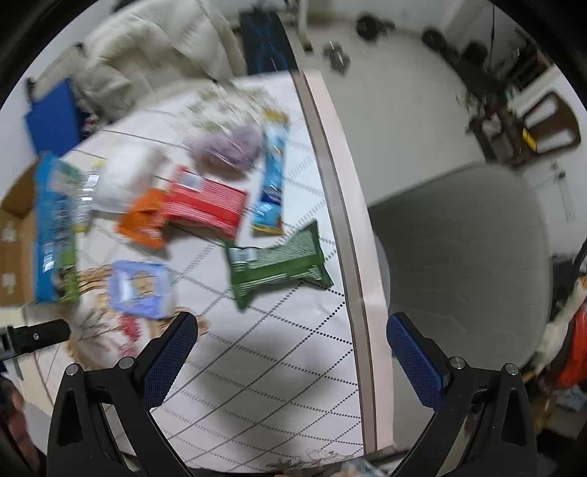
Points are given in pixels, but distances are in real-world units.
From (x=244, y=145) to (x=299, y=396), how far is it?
27.5cm

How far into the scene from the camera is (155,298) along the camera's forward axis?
20.5 centimetres

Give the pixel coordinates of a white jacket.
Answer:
[154,48]

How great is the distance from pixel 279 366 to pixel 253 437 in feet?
0.329

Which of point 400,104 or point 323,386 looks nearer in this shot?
point 323,386

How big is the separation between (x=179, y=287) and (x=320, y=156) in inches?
8.00

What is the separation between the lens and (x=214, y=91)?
0.833 feet

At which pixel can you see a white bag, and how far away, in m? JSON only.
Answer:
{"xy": [125, 180], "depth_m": 0.231}

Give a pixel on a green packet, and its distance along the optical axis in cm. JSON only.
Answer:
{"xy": [277, 262], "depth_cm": 21.0}

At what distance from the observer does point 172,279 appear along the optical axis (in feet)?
0.687

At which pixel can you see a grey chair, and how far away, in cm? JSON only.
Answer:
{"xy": [459, 257], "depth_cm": 25.3}

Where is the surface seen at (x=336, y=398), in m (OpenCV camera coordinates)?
(0.044, 0.150, 0.188)

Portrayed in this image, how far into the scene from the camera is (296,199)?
0.223 meters

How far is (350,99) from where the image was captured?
3.546 feet

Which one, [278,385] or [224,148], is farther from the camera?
[224,148]

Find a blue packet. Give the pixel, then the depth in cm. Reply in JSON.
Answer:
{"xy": [272, 173], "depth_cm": 22.8}

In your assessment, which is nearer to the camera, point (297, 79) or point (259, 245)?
point (259, 245)

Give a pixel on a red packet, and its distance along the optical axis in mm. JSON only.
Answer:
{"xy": [206, 206], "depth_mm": 213}

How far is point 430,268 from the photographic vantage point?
11.95 inches

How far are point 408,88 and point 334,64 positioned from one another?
0.542 m

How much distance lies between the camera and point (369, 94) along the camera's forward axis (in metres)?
1.093

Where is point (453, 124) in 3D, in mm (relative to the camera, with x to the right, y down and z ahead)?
(1096, -850, 1071)

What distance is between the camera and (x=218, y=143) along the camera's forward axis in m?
0.236
